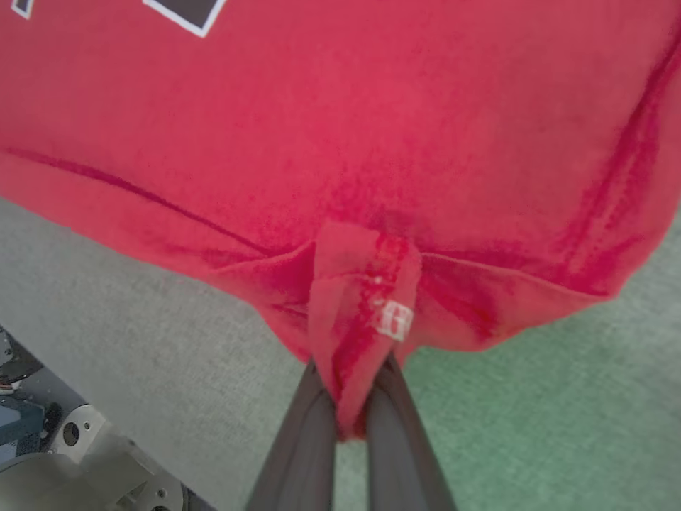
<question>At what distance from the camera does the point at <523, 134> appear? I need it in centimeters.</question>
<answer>10.6 cm</answer>
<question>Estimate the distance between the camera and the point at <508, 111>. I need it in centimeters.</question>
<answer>10.7 cm</answer>
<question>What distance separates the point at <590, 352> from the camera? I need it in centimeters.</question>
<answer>10.2 cm</answer>
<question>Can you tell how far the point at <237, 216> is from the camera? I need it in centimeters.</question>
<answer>13.1 cm</answer>
